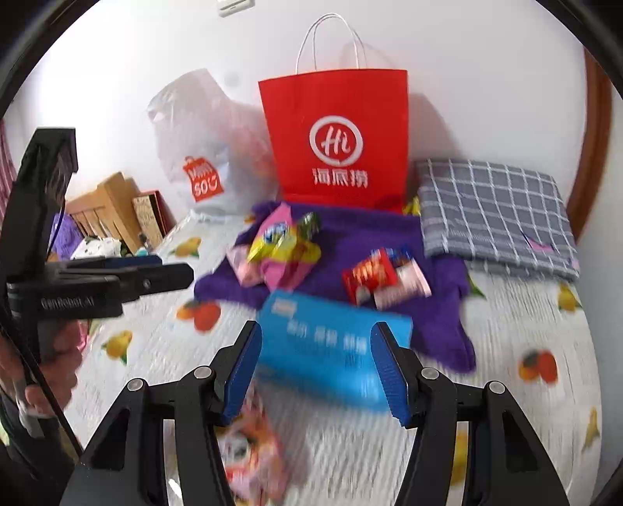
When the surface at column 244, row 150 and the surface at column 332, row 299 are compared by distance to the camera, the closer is the surface at column 332, row 299.
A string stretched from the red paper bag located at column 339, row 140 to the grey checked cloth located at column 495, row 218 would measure 29.0 cm.
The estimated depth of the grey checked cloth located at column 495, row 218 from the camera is 31.8 cm.
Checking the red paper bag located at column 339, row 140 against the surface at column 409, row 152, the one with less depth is the red paper bag located at column 339, row 140.
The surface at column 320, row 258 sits 37.2 cm from the camera.
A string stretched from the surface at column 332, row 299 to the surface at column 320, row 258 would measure 8.2 cm.
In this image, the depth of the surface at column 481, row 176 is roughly 36.0 cm.
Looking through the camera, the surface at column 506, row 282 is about 29.2 cm away.
